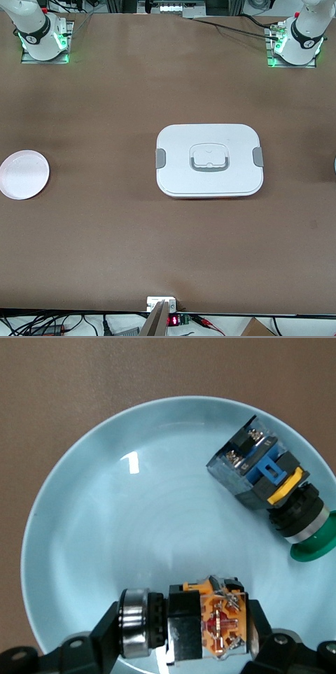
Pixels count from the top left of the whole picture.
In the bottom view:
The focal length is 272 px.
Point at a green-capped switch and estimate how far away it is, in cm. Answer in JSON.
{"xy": [275, 488], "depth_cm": 13.8}
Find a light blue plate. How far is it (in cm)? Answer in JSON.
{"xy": [118, 513], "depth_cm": 16.0}
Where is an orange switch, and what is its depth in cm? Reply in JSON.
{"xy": [206, 623], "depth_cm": 13.9}
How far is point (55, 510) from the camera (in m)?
0.15
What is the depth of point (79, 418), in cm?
16.2
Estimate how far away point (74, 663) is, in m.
0.09
